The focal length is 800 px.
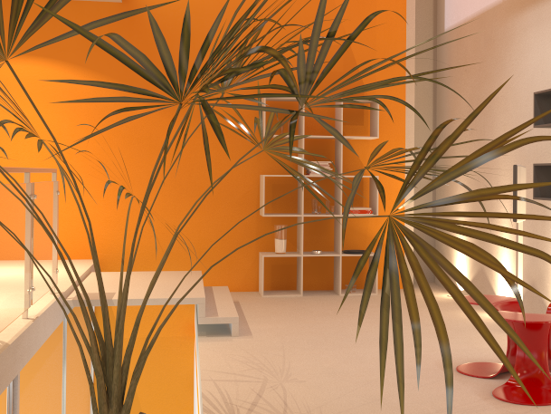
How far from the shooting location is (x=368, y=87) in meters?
2.76

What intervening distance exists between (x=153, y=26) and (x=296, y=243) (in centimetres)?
659

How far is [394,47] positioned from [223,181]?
2337mm

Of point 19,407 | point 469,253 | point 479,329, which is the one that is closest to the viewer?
point 479,329

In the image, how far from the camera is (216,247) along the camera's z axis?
8.41 meters

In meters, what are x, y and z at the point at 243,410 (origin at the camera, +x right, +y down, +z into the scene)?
(-0.16, 1.05, 4.25)

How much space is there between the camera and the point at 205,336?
6.16m

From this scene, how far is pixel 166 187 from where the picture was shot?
8321mm

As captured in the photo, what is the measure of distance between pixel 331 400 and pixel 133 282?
298 centimetres

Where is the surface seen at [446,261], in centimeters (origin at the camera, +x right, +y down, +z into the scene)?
(48, 15, 223)

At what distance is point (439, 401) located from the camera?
437cm

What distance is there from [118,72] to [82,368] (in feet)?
9.51

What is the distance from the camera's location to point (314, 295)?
26.8 feet

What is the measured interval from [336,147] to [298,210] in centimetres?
77

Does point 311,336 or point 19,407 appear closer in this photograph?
point 19,407

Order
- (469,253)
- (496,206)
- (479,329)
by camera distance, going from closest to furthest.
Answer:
1. (479,329)
2. (469,253)
3. (496,206)

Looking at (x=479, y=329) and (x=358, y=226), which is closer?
(x=479, y=329)

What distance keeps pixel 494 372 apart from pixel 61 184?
495 centimetres

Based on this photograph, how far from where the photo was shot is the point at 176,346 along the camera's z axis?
840cm

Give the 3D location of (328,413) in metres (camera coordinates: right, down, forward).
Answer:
(0.28, 1.06, 4.18)

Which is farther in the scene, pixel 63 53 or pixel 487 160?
pixel 63 53

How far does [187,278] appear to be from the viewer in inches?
283

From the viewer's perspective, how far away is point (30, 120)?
8150 mm
